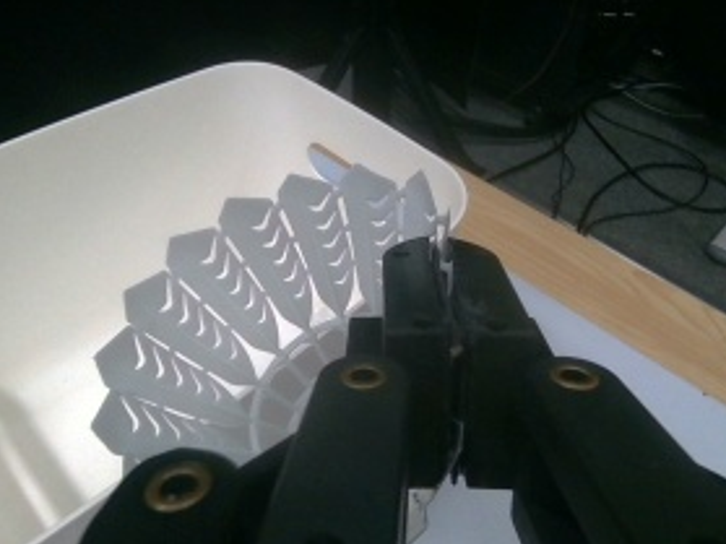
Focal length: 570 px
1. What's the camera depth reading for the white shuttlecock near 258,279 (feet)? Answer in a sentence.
In camera coordinates, the white shuttlecock near 258,279 has a depth of 0.6 ft.
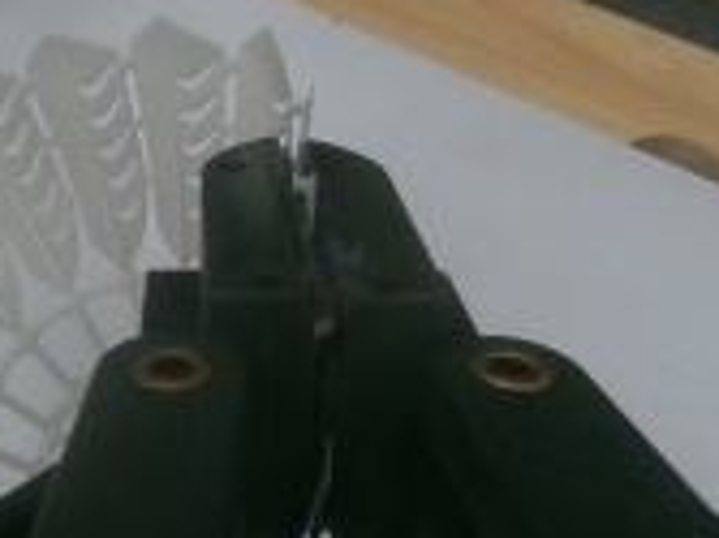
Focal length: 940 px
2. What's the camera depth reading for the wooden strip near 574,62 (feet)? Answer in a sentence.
In camera coordinates, the wooden strip near 574,62 has a depth of 1.4 ft.
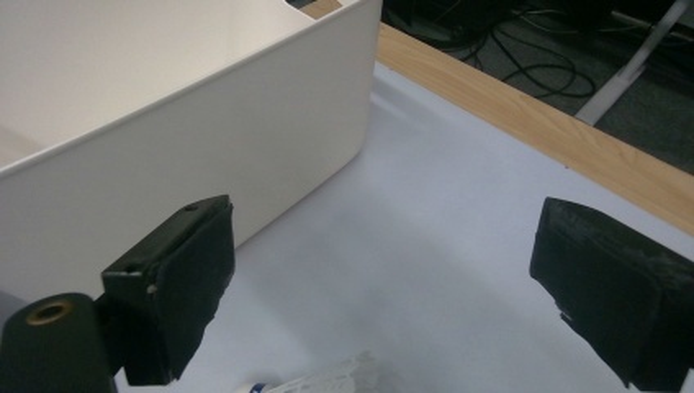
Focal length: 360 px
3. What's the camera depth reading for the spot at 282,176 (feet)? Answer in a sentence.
In camera coordinates, the spot at 282,176 has a depth of 0.8 ft.
